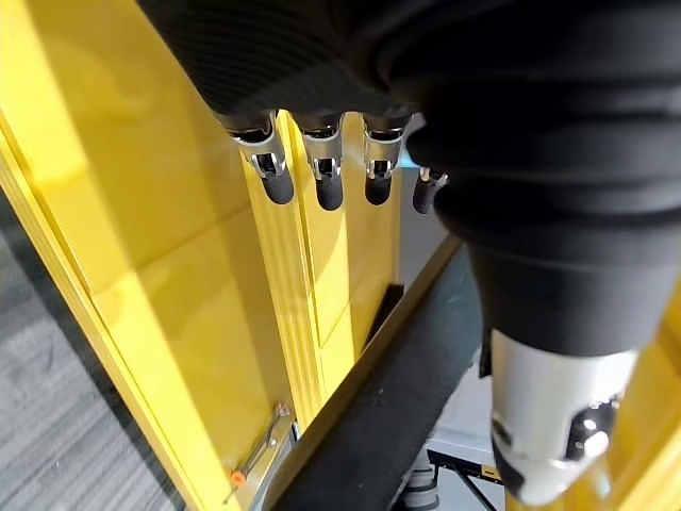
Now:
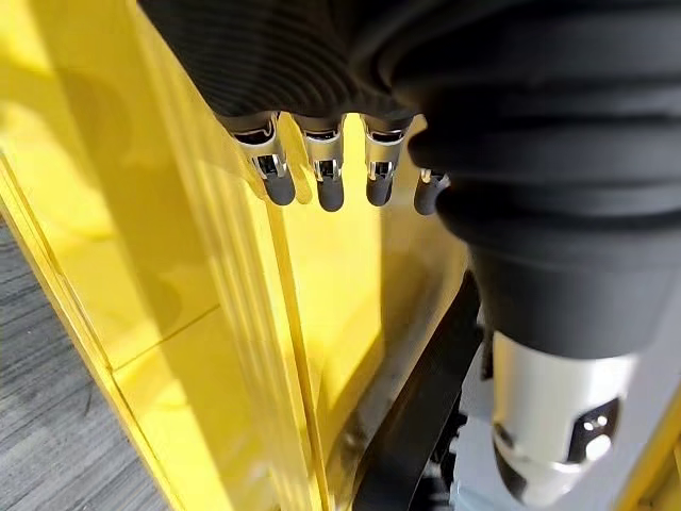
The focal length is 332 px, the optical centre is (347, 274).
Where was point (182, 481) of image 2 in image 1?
[163, 415]
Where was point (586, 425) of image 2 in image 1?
on the gripper
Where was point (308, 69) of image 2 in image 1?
on the gripper
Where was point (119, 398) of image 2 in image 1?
[98, 329]
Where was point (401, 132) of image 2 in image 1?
on the gripper
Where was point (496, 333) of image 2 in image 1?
on the gripper
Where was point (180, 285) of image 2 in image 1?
[146, 221]
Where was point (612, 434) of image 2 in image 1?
on the gripper
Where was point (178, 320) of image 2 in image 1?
[147, 256]
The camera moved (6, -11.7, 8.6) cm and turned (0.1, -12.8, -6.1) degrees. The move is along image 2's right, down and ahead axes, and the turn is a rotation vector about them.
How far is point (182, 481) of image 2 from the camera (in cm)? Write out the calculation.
Same point in image 1: (163, 415)
Lens distortion: small
Corrected for the turn = (163, 415) rotated by (-0.1, 12.8, 6.1) degrees = (238, 388)
Disparity in y = 388 − 481 = -93 px
Pixels from centre = 388 − 274 = 114 px
Depth = (focal length × move down − pixels from centre × move ahead) ÷ disparity = (332 × (-11.7) − 114 × 8.6) ÷ (-93) = (-3884.4 − 980.4) ÷ (-93) = -4864.8 ÷ (-93) = 52.3 cm
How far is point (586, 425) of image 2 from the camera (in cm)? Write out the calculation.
Same point in image 1: it moves with the camera, so can't triangulate
Depth by eye ≈ 6.4 cm
